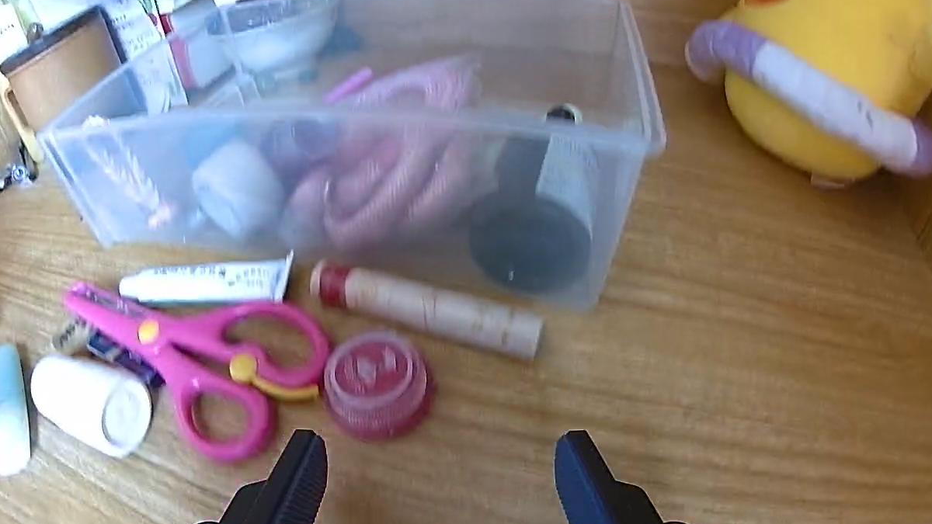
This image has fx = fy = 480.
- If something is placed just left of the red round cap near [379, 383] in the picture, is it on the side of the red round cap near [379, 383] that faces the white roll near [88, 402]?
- Yes
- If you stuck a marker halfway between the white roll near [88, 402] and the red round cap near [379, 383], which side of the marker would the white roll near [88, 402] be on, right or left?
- Left
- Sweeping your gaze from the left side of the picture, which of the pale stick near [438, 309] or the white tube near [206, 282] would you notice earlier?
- The white tube
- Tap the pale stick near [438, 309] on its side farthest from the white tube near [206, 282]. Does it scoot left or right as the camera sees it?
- Left
